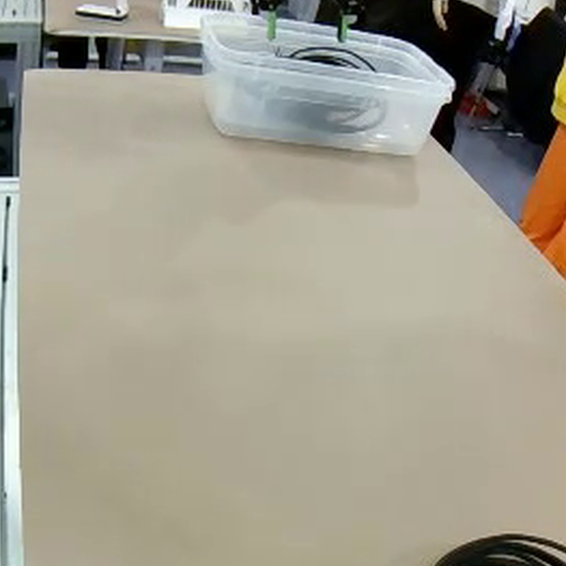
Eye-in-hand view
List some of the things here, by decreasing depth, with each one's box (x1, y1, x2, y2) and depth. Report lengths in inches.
- coiled black cable: [278, 45, 377, 73], 42.2 in
- clear plastic bin: [202, 13, 454, 155], 36.5 in

